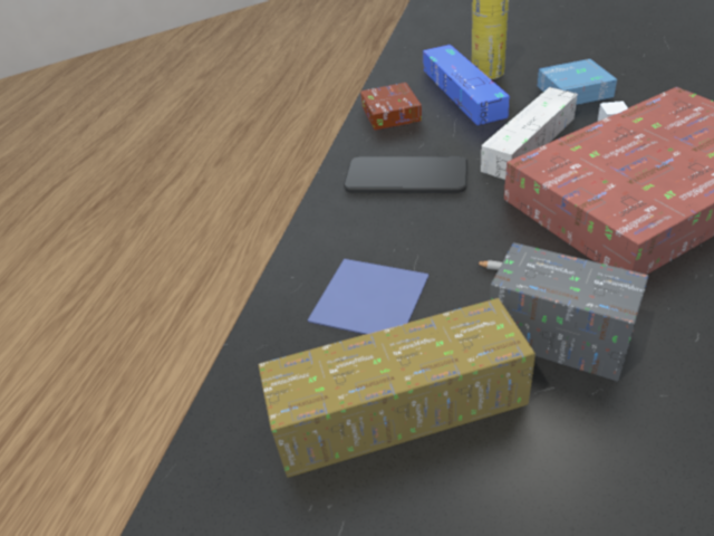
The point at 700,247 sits 25.9in from the camera.
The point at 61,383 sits 68.0in from the camera.
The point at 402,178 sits 31.4in from the camera.
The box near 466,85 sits 36.1in from the camera.
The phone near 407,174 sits 31.6in from the camera.
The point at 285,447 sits 18.8in from the camera.
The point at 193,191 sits 94.3in from the camera.
